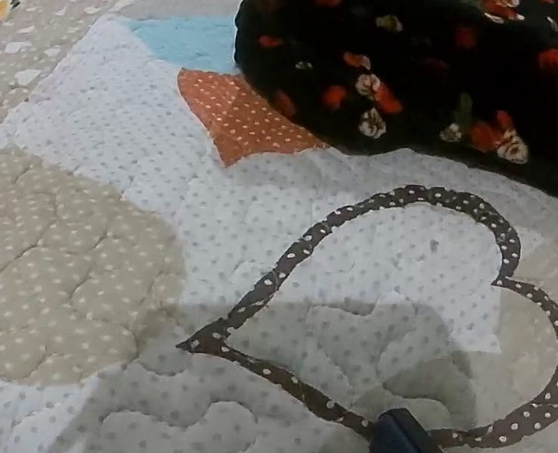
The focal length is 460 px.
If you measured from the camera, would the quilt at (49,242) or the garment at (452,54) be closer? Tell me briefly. Going with the quilt.
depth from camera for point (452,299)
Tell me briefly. 144 millimetres.
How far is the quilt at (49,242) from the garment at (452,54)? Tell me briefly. Approximately 174 millimetres.
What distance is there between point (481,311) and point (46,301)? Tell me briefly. Estimated: 138 millimetres.
